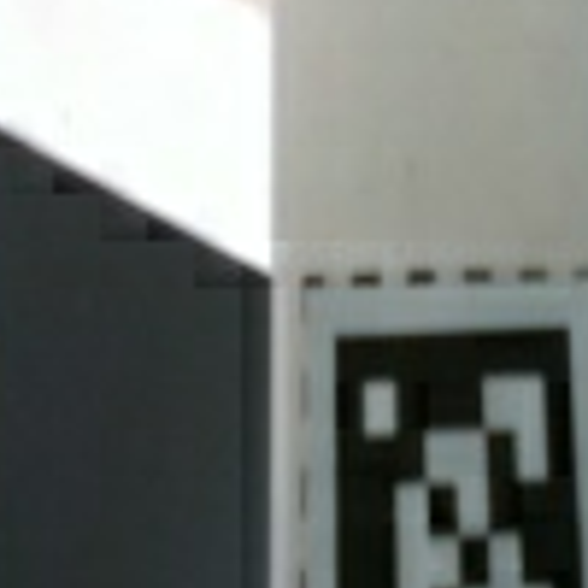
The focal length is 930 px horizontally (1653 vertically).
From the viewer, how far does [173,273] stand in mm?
192

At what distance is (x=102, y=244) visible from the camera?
0.191 metres

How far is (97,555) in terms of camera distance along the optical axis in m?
0.232

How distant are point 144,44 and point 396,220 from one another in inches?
2.62

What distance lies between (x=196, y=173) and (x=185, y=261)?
0.049m

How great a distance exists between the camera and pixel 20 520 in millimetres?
229

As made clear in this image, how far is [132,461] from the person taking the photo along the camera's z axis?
0.216m

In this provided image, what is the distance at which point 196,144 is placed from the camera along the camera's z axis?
0.140 metres

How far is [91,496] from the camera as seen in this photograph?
0.223 meters

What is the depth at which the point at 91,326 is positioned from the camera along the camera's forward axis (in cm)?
20.0

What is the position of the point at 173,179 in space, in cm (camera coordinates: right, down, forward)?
(-1.8, -1.0, 14.3)

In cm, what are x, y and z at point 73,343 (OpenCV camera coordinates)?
(-4.6, 0.6, 20.3)

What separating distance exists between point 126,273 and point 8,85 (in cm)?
5.6

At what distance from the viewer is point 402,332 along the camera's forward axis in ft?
0.246

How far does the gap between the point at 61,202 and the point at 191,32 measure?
6.3 centimetres

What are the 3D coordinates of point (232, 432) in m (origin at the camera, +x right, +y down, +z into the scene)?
(-0.014, 0.017, 0.209)
